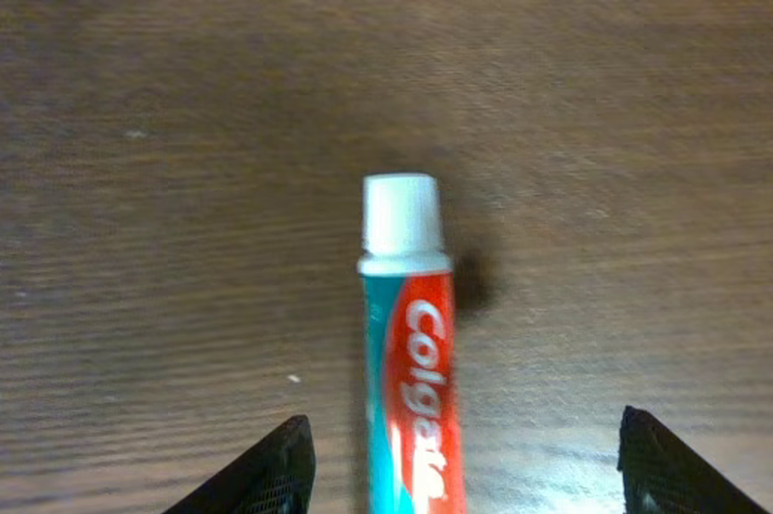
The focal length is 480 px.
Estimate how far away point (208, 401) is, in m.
0.124
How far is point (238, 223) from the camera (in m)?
0.124
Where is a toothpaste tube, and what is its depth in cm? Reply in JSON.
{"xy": [418, 498], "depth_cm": 11.3}
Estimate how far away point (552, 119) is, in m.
0.135
